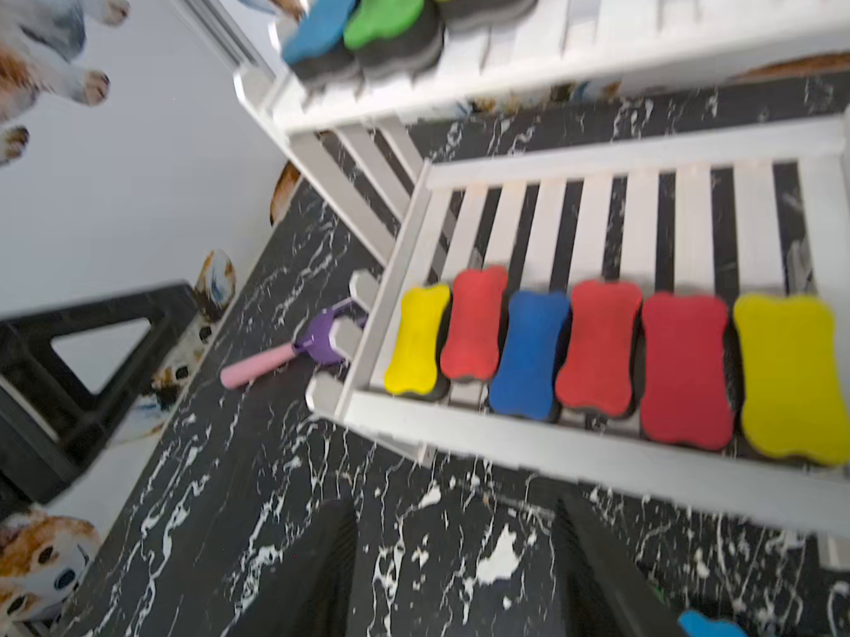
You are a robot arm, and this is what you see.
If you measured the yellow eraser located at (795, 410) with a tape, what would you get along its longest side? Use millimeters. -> 67
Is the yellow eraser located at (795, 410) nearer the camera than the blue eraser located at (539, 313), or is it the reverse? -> yellow eraser
